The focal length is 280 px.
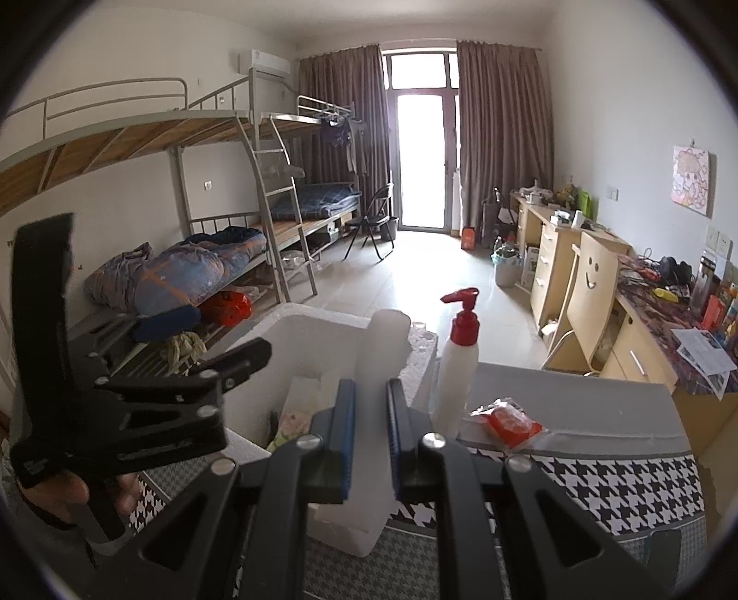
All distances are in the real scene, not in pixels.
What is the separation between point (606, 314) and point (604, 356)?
0.154 m

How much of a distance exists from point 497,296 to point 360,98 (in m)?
2.959

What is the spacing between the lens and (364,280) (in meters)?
2.503

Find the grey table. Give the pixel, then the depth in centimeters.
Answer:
[577,401], 33.8 centimeters

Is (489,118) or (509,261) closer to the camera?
(509,261)

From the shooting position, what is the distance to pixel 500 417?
31.9 cm

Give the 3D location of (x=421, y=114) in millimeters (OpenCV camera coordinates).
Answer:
(666, -2577, 2933)

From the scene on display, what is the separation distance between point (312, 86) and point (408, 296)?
3291 mm

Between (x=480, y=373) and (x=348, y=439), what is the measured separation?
38.7 centimetres

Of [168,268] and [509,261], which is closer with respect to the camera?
[168,268]

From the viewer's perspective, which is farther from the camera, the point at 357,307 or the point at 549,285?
the point at 357,307

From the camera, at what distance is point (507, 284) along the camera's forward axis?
7.538ft

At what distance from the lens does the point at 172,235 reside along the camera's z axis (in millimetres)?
2005

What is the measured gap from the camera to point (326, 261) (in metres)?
2.922

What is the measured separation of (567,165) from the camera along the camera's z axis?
6.932 ft

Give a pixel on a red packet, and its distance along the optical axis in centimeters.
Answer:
[508,423], 30.6 centimeters

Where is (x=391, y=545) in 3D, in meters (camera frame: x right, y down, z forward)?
(0.021, 0.230, 0.212)

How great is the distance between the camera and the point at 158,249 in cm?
189.9

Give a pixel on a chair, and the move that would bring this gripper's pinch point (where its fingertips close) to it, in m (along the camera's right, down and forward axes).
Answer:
(591, 296), offset (0.840, -0.105, 0.702)

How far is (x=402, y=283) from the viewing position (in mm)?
2414
